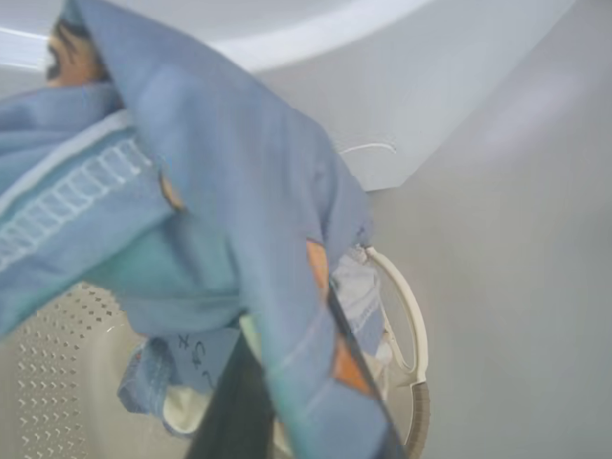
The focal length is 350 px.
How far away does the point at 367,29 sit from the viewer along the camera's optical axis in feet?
0.712

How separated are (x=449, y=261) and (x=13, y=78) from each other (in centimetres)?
46.4

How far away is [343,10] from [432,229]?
1.081 ft

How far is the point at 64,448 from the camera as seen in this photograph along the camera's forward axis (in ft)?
0.874

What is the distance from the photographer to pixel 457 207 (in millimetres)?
495

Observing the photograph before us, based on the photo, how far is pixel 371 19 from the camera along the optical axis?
21.4cm

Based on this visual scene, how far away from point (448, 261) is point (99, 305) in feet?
1.325

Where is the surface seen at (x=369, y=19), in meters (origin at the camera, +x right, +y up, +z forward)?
(0.040, 0.135, 0.214)

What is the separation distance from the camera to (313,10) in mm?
208

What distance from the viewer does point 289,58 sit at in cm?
22.1

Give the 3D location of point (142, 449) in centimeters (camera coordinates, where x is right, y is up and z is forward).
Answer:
(-15.1, -20.3, 31.7)

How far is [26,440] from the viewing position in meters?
0.229

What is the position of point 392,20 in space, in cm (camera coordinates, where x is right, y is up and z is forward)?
(5.5, 13.4, 21.4)

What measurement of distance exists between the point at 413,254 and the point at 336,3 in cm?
32.2

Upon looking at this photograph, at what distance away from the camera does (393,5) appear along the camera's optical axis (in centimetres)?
21.0

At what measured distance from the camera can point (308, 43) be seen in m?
0.219
